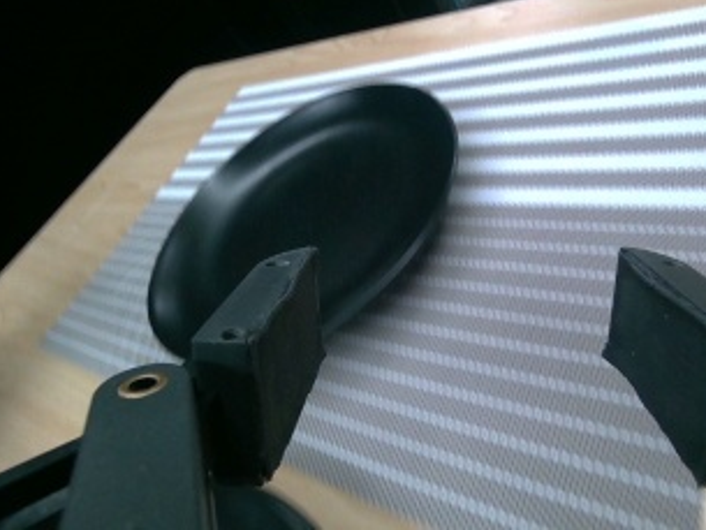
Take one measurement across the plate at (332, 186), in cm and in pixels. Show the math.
Physical size ≈ 21.2 cm
Edge pixels: (169, 351), (437, 101)
Size in the image = sqrt((437 - 169)^2 + (351 - 101)^2) = 367 px
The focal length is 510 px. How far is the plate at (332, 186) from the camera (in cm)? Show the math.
Distance = focal length * physical size / size in the image = 510 * 21.2 / 367 = 29.5 cm
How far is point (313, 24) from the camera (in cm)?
140.2
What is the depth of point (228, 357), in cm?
6.6
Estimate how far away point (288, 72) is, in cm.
49.0
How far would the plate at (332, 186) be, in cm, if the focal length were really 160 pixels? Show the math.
Distance = focal length * physical size / size in the image = 160 * 21.2 / 367 = 9.2 cm
